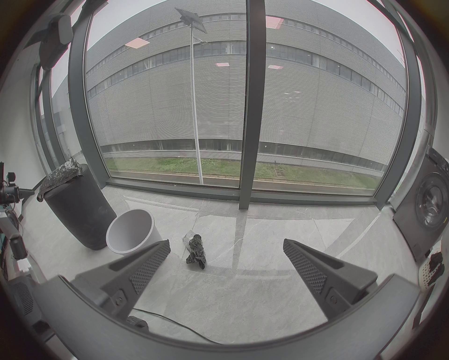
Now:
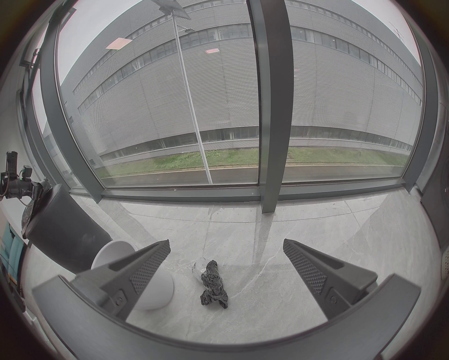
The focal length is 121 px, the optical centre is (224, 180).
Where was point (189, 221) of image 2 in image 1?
[182, 209]
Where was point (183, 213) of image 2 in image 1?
[179, 203]
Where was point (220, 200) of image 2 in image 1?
[208, 197]
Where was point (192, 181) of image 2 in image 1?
[188, 180]
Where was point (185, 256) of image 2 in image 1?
[177, 232]
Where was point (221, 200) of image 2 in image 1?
[209, 197]
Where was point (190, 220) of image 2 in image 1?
[183, 209]
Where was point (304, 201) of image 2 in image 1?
[272, 204]
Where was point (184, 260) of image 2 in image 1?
[176, 235]
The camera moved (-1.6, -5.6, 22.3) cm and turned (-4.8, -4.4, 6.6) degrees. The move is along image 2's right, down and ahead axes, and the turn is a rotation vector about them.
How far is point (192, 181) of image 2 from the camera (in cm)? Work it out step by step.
Match in image 1: (188, 180)
Lens distortion: small
Without the rotation = (188, 180) rotated by (4.8, 4.4, -6.6) degrees = (197, 174)
Shift in y = 174 − 181 = -7 px, too small to triangulate
Estimated depth ≈ 69.9 cm
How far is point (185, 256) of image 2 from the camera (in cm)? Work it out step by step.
Match in image 1: (177, 232)
Lens distortion: too large to triangulate
Estimated depth ≈ 45.8 cm
